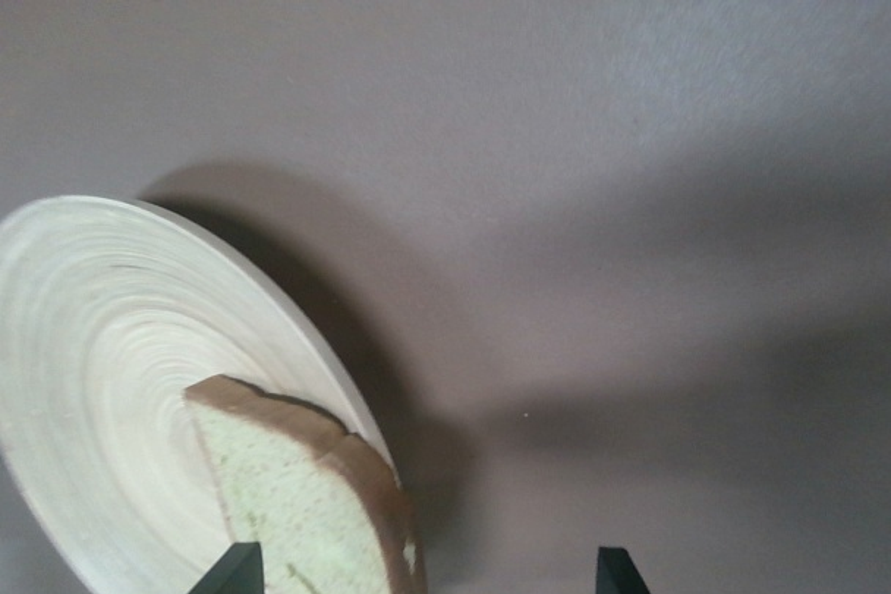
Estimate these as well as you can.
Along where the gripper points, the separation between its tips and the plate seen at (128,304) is 0.142m.
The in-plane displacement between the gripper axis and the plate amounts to 0.169m left and 0.070m up.
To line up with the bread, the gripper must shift left.
